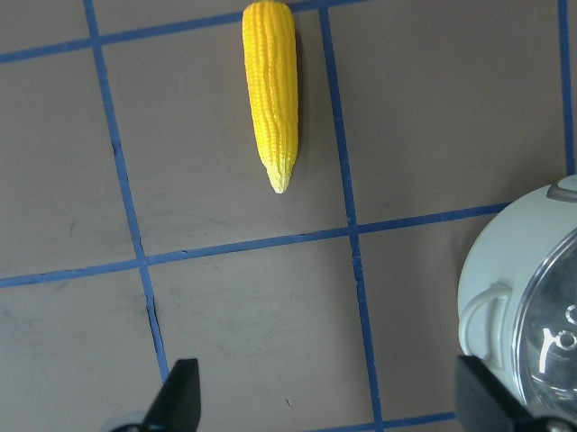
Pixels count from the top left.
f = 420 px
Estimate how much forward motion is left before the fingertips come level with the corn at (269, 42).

0.249 meters

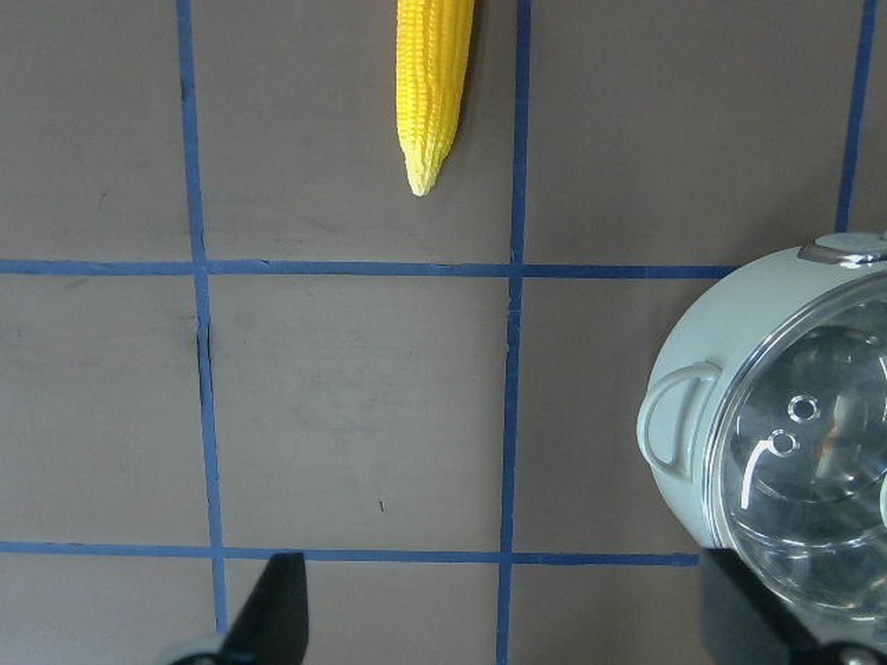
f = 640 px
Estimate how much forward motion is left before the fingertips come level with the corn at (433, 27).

0.274 meters

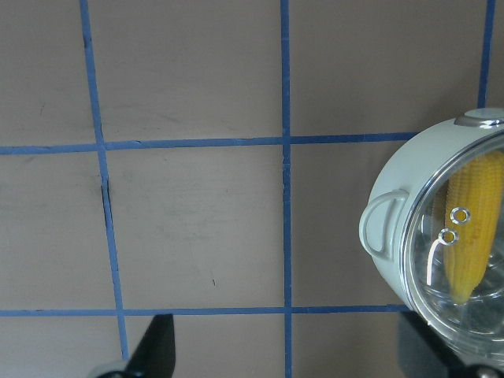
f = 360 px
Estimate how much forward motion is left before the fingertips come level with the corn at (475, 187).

0.220 meters

